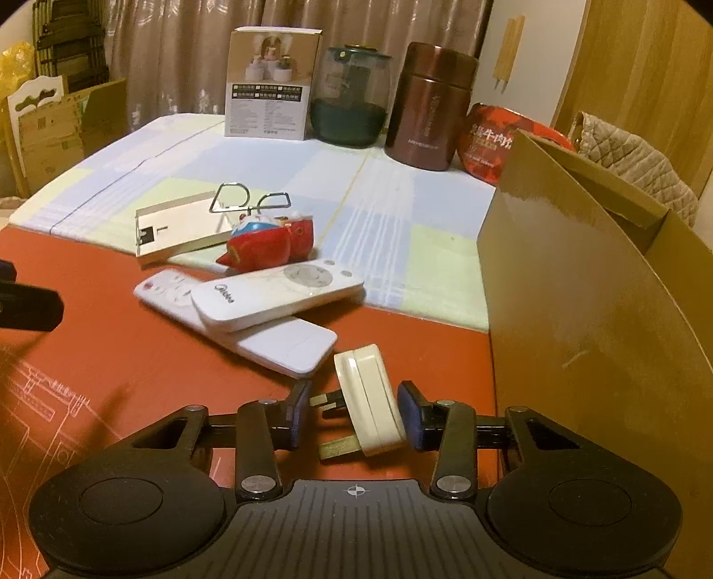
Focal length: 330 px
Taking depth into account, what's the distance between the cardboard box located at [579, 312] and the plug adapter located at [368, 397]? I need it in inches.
Roughly 3.8 in.
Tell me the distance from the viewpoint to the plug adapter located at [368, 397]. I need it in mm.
The plug adapter located at [368, 397] sits about 120 mm away.
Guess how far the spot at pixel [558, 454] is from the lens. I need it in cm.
That's 6.0 cm.
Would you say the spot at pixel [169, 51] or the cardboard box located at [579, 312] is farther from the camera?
Farther: the spot at pixel [169, 51]
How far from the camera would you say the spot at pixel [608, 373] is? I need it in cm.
Around 9.2 cm.
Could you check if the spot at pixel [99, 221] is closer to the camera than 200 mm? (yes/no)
no
